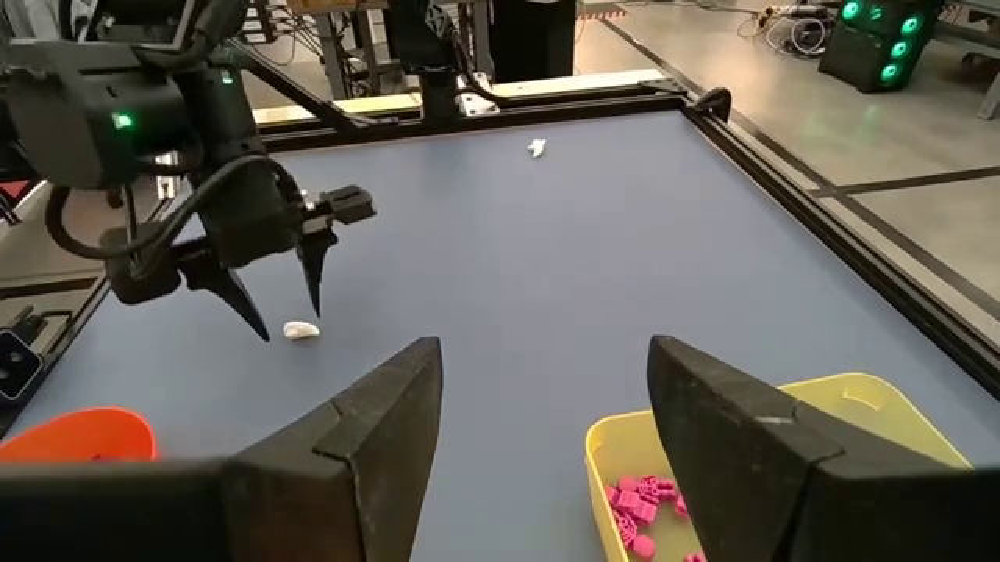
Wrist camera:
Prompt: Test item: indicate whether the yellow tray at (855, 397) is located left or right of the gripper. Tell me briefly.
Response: Right.

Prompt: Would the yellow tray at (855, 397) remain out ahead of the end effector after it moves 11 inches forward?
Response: no

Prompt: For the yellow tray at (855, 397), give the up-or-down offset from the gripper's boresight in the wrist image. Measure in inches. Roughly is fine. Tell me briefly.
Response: I'd say 5 inches down.

